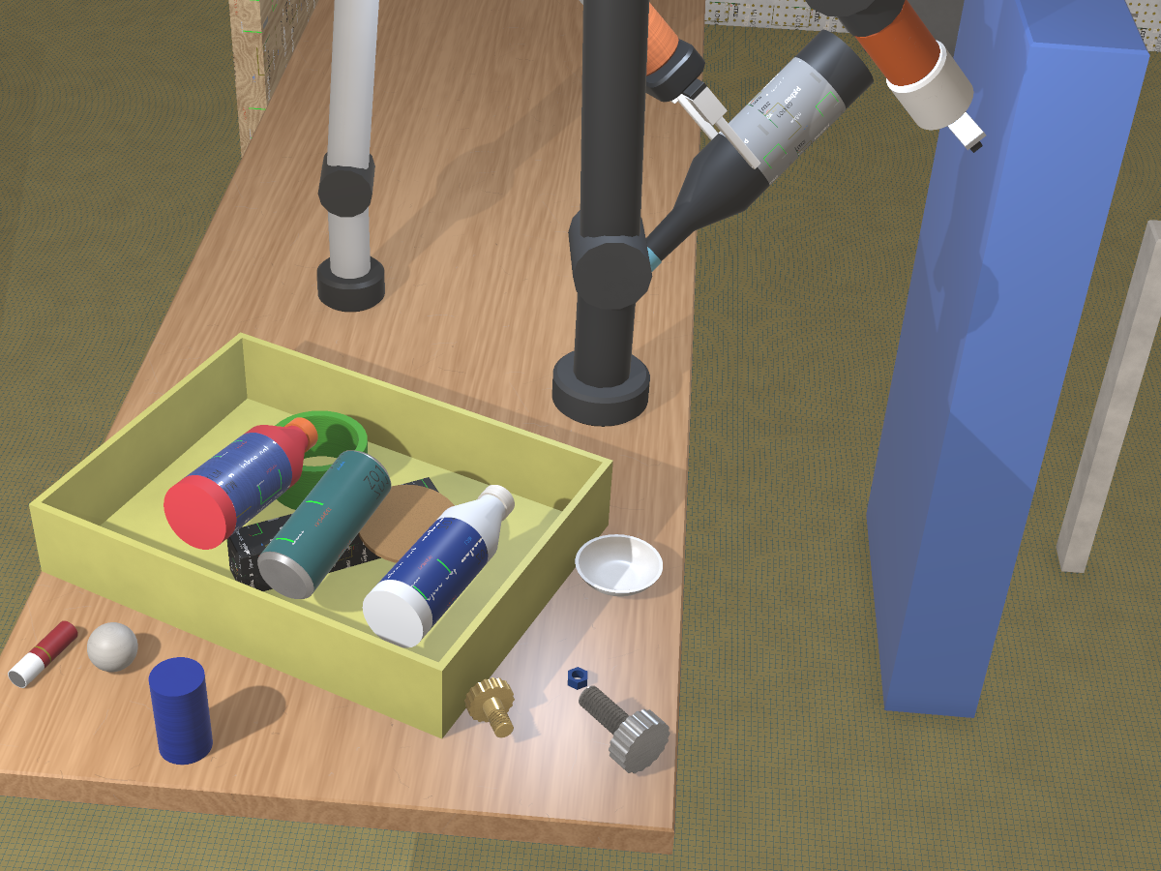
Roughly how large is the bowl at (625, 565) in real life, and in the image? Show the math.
Real span ~ 7.6 cm
Endpoints: (576, 565), (662, 565)
Span in the image = 662 - 576 = 86 px
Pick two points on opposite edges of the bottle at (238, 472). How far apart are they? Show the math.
Real span ~ 6.0 cm
Endpoints: (221, 450), (266, 506)
Span in the image = sqrt((266 - 221)**2 + (506 - 450)**2) = 72 px
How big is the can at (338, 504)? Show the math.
Real span ~ 14.0 cm
Endpoints: (274, 589), (375, 458)
Span in the image = sqrt((375 - 274)**2 + (589 - 458)**2) = 165 px
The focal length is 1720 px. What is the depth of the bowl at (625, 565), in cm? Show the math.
Depth = focal length * real span / span in the image = 1720 * 7.6 / 86 = 152.0 cm
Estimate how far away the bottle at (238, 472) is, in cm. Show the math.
Depth = focal length * real span / span in the image = 1720 * 6.0 / 72 = 143.3 cm
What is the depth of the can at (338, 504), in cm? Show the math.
Depth = focal length * real span / span in the image = 1720 * 14.0 / 165 = 145.9 cm
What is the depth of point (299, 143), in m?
2.13
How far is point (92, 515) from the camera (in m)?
1.52
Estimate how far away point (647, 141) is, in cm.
217.3
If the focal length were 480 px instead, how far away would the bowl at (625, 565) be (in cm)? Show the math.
Depth = focal length * real span / span in the image = 480 * 7.6 / 86 = 42.4 cm
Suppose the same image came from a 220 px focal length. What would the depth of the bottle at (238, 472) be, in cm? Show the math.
Depth = focal length * real span / span in the image = 220 * 6.0 / 72 = 18.3 cm
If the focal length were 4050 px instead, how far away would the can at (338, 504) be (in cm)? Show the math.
Depth = focal length * real span / span in the image = 4050 * 14.0 / 165 = 343.6 cm
